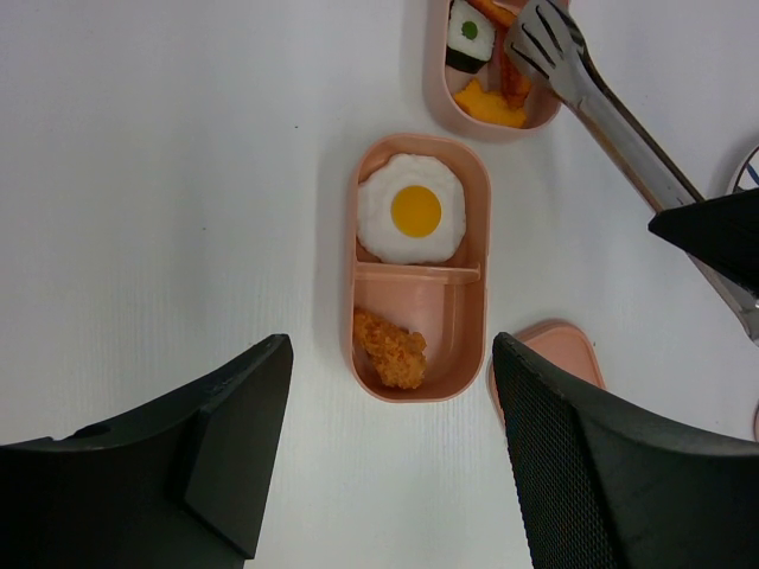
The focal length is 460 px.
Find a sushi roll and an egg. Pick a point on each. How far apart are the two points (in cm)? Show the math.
Sushi roll: at (470, 30), depth ≈ 35.0 cm
Egg: at (412, 212), depth ≈ 35.5 cm
Difference in the image plane ≈ 14.6 cm
Depth difference = 35.5 - 35.0 = 0.5 cm
Total distance = sqrt(difference in the image plane^2 + depth difference^2) = sqrt(14.6^2 + 0.5^2) = 14.6 cm
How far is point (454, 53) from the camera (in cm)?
35.4
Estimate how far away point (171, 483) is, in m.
0.073
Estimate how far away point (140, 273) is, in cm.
31.9
